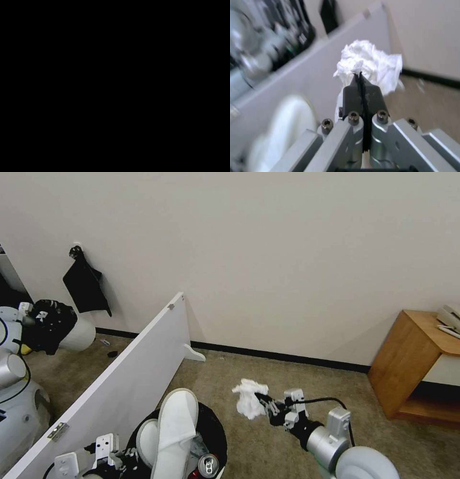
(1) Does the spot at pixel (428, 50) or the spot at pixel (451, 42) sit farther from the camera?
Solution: spot at pixel (428, 50)
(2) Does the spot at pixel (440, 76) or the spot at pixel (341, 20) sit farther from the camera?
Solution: spot at pixel (341, 20)
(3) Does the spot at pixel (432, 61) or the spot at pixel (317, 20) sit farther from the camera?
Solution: spot at pixel (317, 20)
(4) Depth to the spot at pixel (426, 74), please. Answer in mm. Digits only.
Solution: 775
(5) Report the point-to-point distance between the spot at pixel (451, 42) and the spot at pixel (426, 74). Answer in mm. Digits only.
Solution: 202
